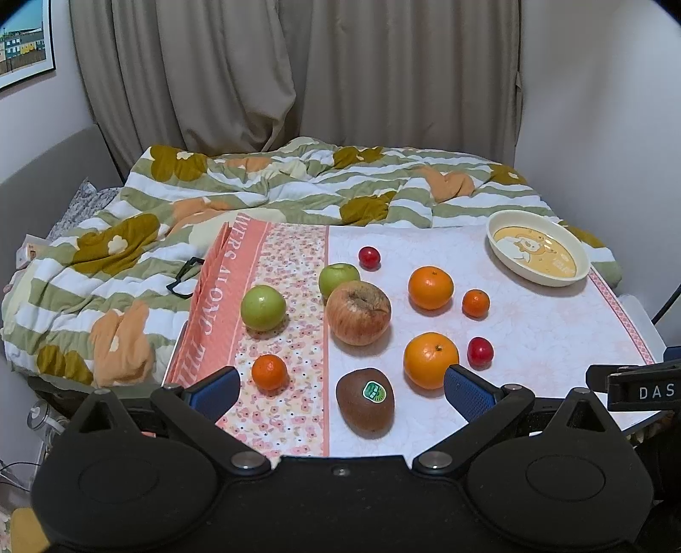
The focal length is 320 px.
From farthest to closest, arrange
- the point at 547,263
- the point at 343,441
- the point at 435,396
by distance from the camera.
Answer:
the point at 547,263 → the point at 435,396 → the point at 343,441

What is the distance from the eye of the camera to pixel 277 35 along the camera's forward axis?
97.1 centimetres

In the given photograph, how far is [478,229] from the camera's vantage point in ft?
1.74

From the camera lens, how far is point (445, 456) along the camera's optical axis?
0.204ft

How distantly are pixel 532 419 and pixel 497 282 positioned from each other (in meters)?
0.39

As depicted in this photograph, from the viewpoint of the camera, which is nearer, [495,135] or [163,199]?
[163,199]

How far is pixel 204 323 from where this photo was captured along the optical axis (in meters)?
0.38

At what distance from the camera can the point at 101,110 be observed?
41.04 inches

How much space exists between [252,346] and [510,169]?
1.36 m

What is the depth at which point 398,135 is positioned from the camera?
4.692ft

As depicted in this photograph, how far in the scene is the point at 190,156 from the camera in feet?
3.37

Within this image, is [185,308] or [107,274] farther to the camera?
[107,274]

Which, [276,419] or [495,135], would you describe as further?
[495,135]

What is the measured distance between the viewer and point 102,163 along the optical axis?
46.06 inches

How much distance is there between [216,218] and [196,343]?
0.61m

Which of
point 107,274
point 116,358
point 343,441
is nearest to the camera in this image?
point 343,441

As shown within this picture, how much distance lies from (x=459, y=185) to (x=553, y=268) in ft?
2.23

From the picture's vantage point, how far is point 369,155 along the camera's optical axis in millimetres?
1283

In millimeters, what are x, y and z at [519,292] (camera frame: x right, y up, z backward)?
(259, 5, -413)

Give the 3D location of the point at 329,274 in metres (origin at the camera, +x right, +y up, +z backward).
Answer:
(-0.015, 0.027, -0.385)

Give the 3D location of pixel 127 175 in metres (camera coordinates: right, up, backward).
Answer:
(-1.163, 0.657, -1.340)

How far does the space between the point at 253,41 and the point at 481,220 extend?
1.17 m

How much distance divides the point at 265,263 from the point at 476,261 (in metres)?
0.33
